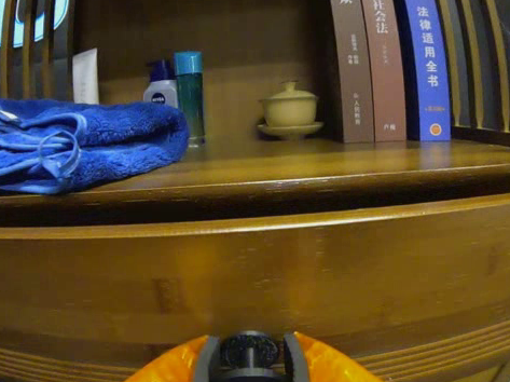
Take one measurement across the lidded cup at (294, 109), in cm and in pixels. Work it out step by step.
Real size ≈ 7.1 cm
Endpoints: (263, 115), (316, 106)
Size in pixels = sqrt((316 - 263)^2 + (115 - 106)^2) = 54 px
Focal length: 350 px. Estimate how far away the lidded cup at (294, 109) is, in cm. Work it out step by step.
Distance from the camera = focal length * real size / size in pixels = 350 * 7.1 / 54 = 46.0 cm
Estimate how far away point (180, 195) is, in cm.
19.3
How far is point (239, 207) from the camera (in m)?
0.195
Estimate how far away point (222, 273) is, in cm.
13.4
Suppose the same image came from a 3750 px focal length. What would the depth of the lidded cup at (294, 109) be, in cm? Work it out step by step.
Distance from the camera = focal length * real size / size in pixels = 3750 * 7.1 / 54 = 493.1 cm
